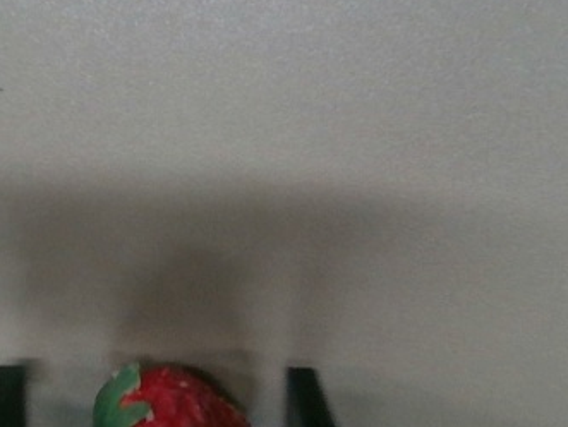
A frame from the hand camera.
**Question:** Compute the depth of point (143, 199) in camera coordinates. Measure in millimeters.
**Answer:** around 149 millimeters

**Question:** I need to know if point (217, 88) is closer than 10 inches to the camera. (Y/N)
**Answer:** Y

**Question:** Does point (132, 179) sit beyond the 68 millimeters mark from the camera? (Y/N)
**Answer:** Y

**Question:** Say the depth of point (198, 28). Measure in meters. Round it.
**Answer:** around 0.14 meters

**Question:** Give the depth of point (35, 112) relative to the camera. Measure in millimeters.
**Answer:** around 142 millimeters

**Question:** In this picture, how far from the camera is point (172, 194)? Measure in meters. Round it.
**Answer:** around 0.15 meters

